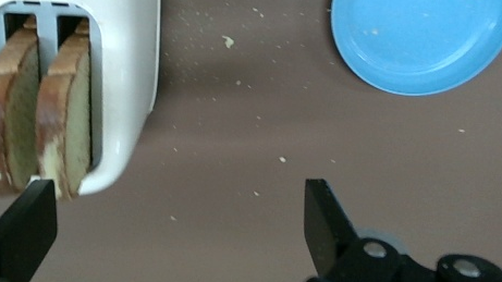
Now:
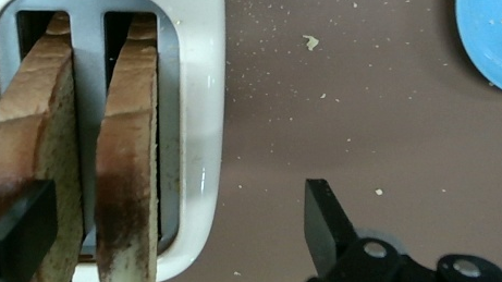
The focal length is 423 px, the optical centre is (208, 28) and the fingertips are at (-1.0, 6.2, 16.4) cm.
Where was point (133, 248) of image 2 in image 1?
[55, 142]
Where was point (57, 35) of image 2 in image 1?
[29, 28]
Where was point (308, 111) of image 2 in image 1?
[227, 94]
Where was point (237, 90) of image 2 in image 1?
[174, 75]
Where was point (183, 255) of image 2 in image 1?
[106, 174]
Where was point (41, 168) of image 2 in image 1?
[11, 101]
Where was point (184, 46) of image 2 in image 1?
[104, 38]
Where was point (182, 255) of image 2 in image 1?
[105, 174]
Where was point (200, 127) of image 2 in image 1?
[117, 90]
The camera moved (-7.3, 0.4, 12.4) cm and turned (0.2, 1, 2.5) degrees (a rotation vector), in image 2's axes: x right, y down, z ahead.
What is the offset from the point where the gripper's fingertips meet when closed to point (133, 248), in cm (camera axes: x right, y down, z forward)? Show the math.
Match in image 1: (55, 142)
Lens distortion: small
With the camera's turn undone = (55, 142) rotated by (-0.2, -1, -2.5) degrees = (52, 151)
Parallax in y = 151 − 248 = -97 px
Pixels from centre = 151 − 28 = 123 px
Depth = (focal length × move down − pixels from centre × move ahead) / parallax = (423 × 0.4 − 123 × 12.4) / (-97) = (169.2 − 1525.2) / (-97) = -1356 / (-97) = 14.0 cm
Right of the camera = (x − centre x) × depth / focal length = (133 − 208) × 14.0 / 423 = -2.5 cm
Down from the camera = (y − centre y) × depth / focal length = (248 − 28) × 14.0 / 423 = 7.3 cm
Offset = (right, down, depth) − fingertips = (-2.5, 7.3, 14.0) − (-1.0, 6.2, 16.4) = (-1.5, 1.1, -2.4) cm
Would the fingertips close on that exact spot? maybe
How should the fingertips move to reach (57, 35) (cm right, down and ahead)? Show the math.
Match in image 1: (29, 28)
Lens distortion: small
With the camera's turn undone = (29, 28) rotated by (-0.2, -1, -2.5) degrees = (20, 38)
Parallax in x = 20 − 57 = -37 px
Pixels from centre = 20 − 208 = -188 px
Depth = (focal length × move right − pixels from centre × move ahead) / parallax = (423 × (-7.3) − (-188) × 12.4) / (-37) = (-3087.9 − (-2331.2)) / (-37) = -756.7 / (-37) = 20.5 cm
Right of the camera = (x − centre x) × depth / focal length = (57 − 208) × 20.5 / 423 = -7.3 cm
Down from the camera = (y − centre y) × depth / focal length = (35 − 28) × 20.5 / 423 = 0.3 cm
Offset = (right, down, depth) − fingertips = (-7.3, 0.3, 20.5) − (-1.0, 6.2, 16.4) = (-6.3, -5.9, 4.1) cm
Would the fingertips close on that exact spot? no
